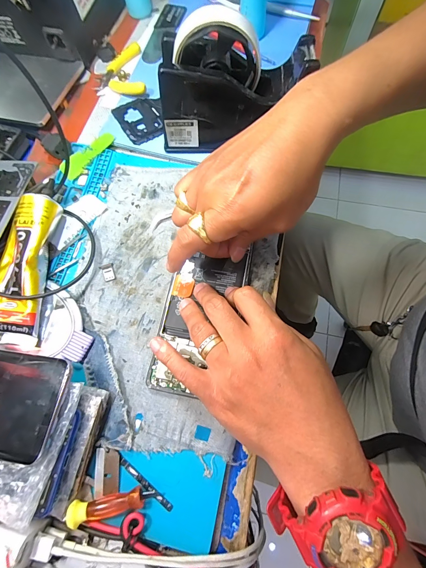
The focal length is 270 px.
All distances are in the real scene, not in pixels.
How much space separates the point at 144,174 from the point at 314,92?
194 mm

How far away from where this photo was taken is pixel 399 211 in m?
1.220

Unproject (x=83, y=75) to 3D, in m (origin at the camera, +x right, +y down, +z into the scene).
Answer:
(-0.177, -0.285, 0.374)

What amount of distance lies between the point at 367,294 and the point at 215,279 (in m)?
0.370

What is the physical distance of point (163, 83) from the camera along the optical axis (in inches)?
9.94

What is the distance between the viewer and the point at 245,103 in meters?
0.271

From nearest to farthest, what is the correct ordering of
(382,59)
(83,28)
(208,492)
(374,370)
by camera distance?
1. (382,59)
2. (208,492)
3. (83,28)
4. (374,370)

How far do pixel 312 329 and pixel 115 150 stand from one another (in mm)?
838

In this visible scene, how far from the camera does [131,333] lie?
0.856ft

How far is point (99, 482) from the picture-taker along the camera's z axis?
0.220 meters

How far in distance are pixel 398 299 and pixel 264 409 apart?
41.4cm

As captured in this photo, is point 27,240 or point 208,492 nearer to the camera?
point 208,492

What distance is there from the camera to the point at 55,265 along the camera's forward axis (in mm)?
284

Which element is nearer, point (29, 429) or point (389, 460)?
point (29, 429)

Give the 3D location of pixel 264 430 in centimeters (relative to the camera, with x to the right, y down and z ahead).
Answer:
(3.4, 9.8, 18.2)

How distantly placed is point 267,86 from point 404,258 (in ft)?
1.237

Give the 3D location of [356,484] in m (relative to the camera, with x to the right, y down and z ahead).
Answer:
(0.088, 0.123, 0.168)

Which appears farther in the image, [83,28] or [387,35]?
[83,28]

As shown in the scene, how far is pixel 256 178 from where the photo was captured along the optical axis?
0.188 m

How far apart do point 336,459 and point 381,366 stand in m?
0.361

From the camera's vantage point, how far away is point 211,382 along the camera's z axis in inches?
7.82

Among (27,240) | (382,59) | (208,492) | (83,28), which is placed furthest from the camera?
(83,28)

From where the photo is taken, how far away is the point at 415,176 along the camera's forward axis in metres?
1.208
